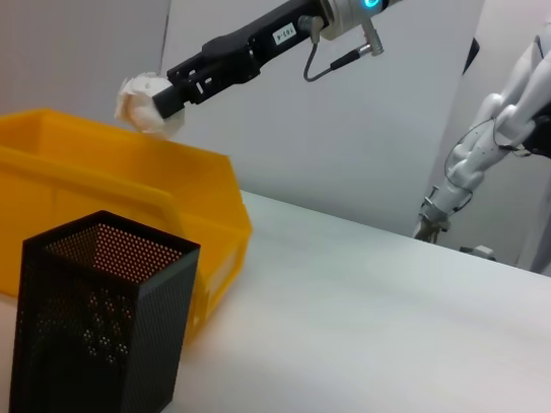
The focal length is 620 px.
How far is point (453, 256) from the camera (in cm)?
77.8
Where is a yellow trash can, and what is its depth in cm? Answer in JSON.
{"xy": [29, 173], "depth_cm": 43.8}
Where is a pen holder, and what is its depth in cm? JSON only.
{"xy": [106, 289], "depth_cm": 31.1}
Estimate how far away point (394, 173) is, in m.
0.847
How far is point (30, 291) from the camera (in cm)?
32.9
